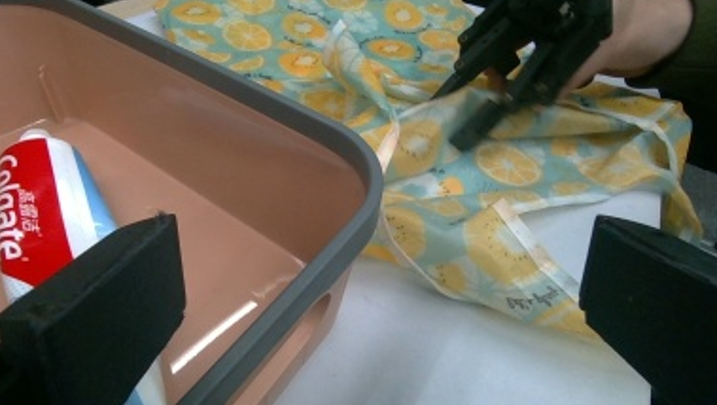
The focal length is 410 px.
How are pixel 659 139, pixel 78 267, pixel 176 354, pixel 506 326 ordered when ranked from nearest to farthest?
pixel 78 267 < pixel 176 354 < pixel 506 326 < pixel 659 139

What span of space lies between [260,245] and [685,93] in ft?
1.125

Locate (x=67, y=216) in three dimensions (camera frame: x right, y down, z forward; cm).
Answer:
(-13.1, 0.6, 17.7)

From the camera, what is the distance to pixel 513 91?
0.280 m

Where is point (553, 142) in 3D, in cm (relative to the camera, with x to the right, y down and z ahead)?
(14.7, -4.5, 31.4)

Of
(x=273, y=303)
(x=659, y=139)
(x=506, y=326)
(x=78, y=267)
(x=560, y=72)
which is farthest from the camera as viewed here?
(x=659, y=139)

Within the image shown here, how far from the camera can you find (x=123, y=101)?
0.234 metres

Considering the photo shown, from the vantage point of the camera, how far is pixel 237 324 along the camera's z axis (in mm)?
189

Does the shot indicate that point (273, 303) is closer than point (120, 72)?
Yes

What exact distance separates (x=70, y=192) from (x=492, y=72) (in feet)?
0.944

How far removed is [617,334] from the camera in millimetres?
79

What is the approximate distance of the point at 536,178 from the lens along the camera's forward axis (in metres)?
0.286

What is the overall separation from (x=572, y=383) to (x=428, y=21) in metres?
0.365

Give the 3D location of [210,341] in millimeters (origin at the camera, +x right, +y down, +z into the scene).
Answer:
(-67, 63, 182)

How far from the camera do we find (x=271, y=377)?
13.1 centimetres

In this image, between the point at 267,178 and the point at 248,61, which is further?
the point at 248,61

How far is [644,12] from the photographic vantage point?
285 mm

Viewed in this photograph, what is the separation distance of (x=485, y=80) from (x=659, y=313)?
0.912 feet

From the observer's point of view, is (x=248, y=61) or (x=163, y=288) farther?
(x=248, y=61)

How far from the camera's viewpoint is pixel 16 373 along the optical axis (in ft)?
0.165

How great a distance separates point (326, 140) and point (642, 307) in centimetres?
11.7

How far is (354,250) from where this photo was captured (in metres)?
0.131

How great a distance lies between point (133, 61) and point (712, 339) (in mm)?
245
